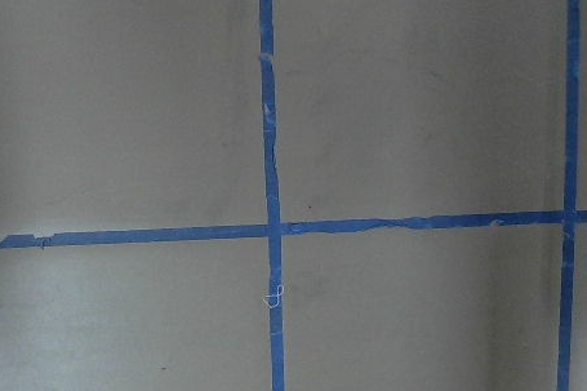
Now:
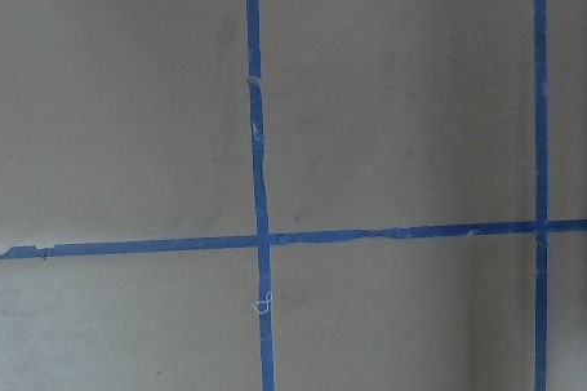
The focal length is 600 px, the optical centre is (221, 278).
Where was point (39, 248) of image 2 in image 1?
[37, 237]
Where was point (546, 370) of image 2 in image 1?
[570, 368]
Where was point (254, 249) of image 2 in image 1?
[265, 239]
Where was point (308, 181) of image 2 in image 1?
[323, 167]
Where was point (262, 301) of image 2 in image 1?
[273, 294]
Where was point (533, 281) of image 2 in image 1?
[559, 275]
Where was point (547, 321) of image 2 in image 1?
[573, 317]
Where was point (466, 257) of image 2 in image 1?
[489, 249]
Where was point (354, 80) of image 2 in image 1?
[373, 59]
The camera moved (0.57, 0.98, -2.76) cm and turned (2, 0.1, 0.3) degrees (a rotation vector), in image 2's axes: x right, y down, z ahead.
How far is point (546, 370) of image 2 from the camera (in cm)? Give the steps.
Same point in image 1: (570, 368)
Lens distortion: small
With the camera's turn undone = (570, 368) rotated by (-2, -0.1, -0.3) degrees = (571, 388)
Shift in x = 571 − 546 = 25 px
Pixels from centre = 571 − 221 = 350 px
Depth = (focal length × move right − pixels from centre × move ahead) ÷ shift = (600 × 0.57 − 350 × (-2.76)) ÷ 25 = (342 − (-966)) ÷ 25 = 1308 ÷ 25 = 52.3 cm
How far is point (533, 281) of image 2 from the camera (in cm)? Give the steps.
Same point in image 1: (559, 275)
Lens distortion: small
With the camera's turn undone = (559, 275) rotated by (-2, -0.1, -0.3) degrees = (558, 294)
Shift in x = 558 − 533 = 25 px
Pixels from centre = 558 − 221 = 337 px
Depth = (focal length × move right − pixels from centre × move ahead) ÷ shift = (600 × 0.57 − 337 × (-2.76)) ÷ 25 = (342 − (-930.12)) ÷ 25 = 1272.12 ÷ 25 = 50.9 cm
